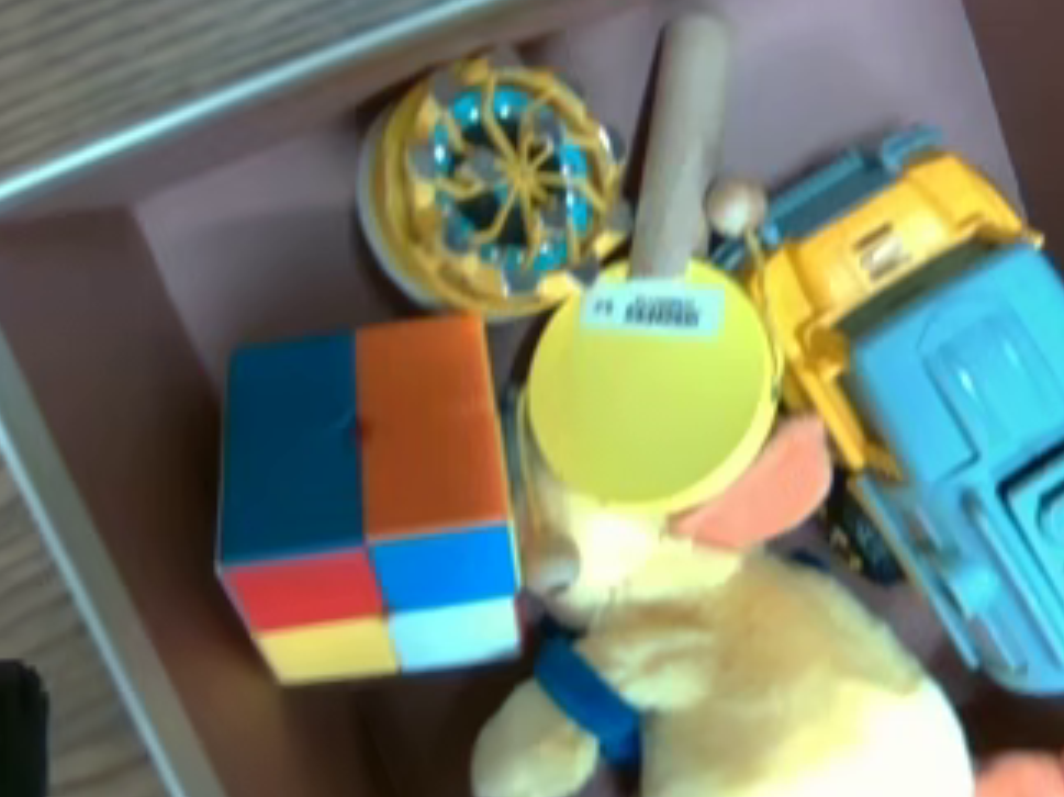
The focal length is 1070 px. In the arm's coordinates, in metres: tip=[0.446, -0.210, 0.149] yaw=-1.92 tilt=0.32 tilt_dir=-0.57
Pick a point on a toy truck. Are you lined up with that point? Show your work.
Toy truck: at (1003, 505)
Where the gripper would land: (523, 432)
Gap right in the image ~ 0.081 m
Gap up in the image ~ -0.007 m
Image right, in the arm's axes = (cos(yaw), sin(yaw)) = (cos(-1.92), sin(-1.92)) = (-0.342, -0.940)
Image up, in the arm's axes = (-sin(yaw), cos(yaw)) = (0.940, -0.342)
Move = gap right * image right + gap up * image up = 0.081 * (-0.342, -0.940) + (-0.007) * (0.940, -0.342) = (-0.034, -0.074) m
New position = tip + move = (0.446, -0.210) + (-0.034, -0.074) = (0.412, -0.284) m
Length of the move = sqrt((-0.034)**2 + (-0.074)**2) = 0.081 m
Lined up (within 0.02 m)? 0.081 >= 0.02, so no
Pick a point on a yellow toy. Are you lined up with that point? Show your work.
Yellow toy: at (812, 792)
Where the gripper would land: (523, 432)
Gap right in the image ~ 0.050 m
Gap up in the image ~ -0.058 m
Image right, in the arm's axes = (cos(yaw), sin(yaw)) = (cos(-1.92), sin(-1.92)) = (-0.342, -0.940)
Image up, in the arm's axes = (-sin(yaw), cos(yaw)) = (0.940, -0.342)
Move = gap right * image right + gap up * image up = 0.050 * (-0.342, -0.940) + (-0.058) * (0.940, -0.342) = (-0.072, -0.027) m
New position = tip + move = (0.446, -0.210) + (-0.072, -0.027) = (0.374, -0.237) m
Length of the move = sqrt((-0.072)**2 + (-0.027)**2) = 0.077 m
Lined up (within 0.02 m)? 0.077 >= 0.02, so no
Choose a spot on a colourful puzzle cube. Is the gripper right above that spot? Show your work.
Colourful puzzle cube: at (364, 538)
Where the gripper would land: (523, 432)
Gap right in the image ~ -0.027 m
Gap up in the image ~ -0.011 m
Image right, in the arm's axes = (cos(yaw), sin(yaw)) = (cos(-1.92), sin(-1.92)) = (-0.342, -0.940)
Image up, in the arm's axes = (-sin(yaw), cos(yaw)) = (0.940, -0.342)
Move = gap right * image right + gap up * image up = -0.027 * (-0.342, -0.940) + (-0.011) * (0.940, -0.342) = (-0.001, 0.029) m
New position = tip + move = (0.446, -0.210) + (-0.001, 0.029) = (0.445, -0.181) m
Length of the move = sqrt((-0.001)**2 + 0.029**2) = 0.029 m
Lined up (within 0.02 m)? 0.029 >= 0.02, so no
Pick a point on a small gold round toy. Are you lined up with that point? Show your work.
Small gold round toy: at (489, 153)
Where the gripper would land: (523, 432)
Gap right in the image ~ -0.006 m
Gap up in the image ~ 0.052 m
Image right, in the arm's axes = (cos(yaw), sin(yaw)) = (cos(-1.92), sin(-1.92)) = (-0.342, -0.940)
Image up, in the arm's axes = (-sin(yaw), cos(yaw)) = (0.940, -0.342)
Move = gap right * image right + gap up * image up = -0.006 * (-0.342, -0.940) + 0.052 * (0.940, -0.342) = (0.051, -0.012) m
New position = tip + move = (0.446, -0.210) + (0.051, -0.012) = (0.497, -0.222) m
Length of the move = sqrt(0.051**2 + (-0.012)**2) = 0.052 m
Lined up (within 0.02 m)? 0.052 >= 0.02, so no
